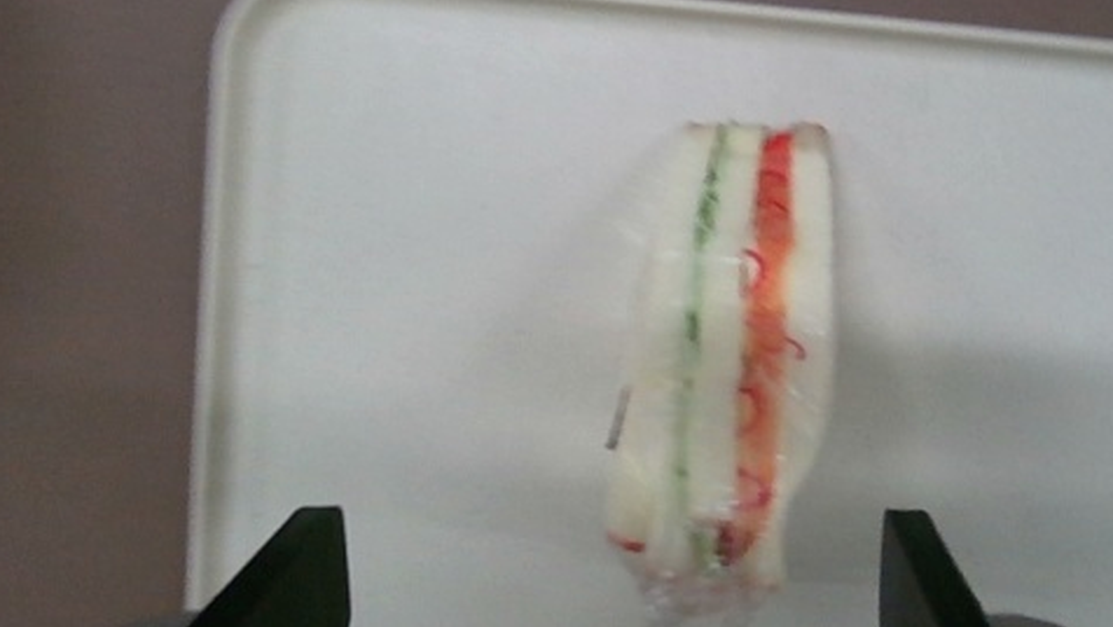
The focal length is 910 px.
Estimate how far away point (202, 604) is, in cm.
32.4
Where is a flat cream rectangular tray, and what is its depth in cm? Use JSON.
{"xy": [354, 267], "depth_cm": 31.1}
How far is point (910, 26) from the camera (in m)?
0.292
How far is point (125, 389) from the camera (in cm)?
32.3
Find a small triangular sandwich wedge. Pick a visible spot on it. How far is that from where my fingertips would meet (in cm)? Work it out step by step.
Where the fingertips would meet: at (621, 522), depth ≈ 16.3 cm
Small triangular sandwich wedge: at (716, 361), depth ≈ 26.7 cm
Forward = object depth - fingertip depth = 26.7 - 16.3 = 10.4 cm
Right of the fingertips ≈ 2.0 cm
Down from the fingertips ≈ -1.4 cm
Total distance = sqrt(forward^2 + right^2 + down^2) = sqrt(10.4^2 + 2.0^2 + (-1.4)^2) = 10.7 cm
